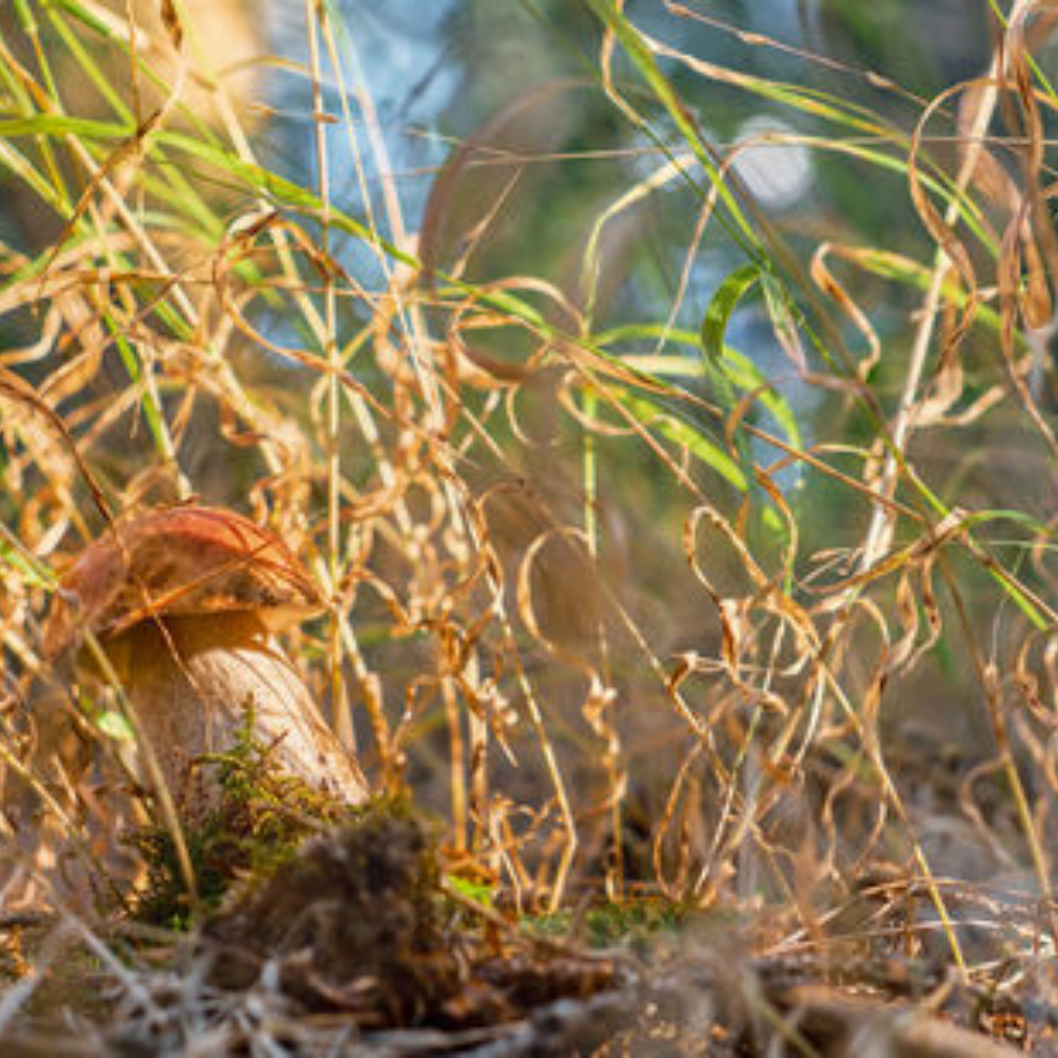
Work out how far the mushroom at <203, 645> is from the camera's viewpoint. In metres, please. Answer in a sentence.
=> From the viewpoint of this photo, the mushroom at <203, 645> is 0.554 m away.
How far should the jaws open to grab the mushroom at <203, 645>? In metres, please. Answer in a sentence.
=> The span of the mushroom at <203, 645> from edge to edge is 0.061 m.
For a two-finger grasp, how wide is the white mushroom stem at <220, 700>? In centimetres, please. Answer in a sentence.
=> Width-wise, the white mushroom stem at <220, 700> comes in at 5.7 cm.
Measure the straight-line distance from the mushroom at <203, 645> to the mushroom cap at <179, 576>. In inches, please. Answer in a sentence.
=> The distance from the mushroom at <203, 645> to the mushroom cap at <179, 576> is 1.5 in.
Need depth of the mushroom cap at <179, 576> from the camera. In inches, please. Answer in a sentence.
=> Looking through the camera, the mushroom cap at <179, 576> is about 20.6 in away.
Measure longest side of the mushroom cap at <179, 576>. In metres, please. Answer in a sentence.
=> The maximum extent of the mushroom cap at <179, 576> is roughly 0.067 m.
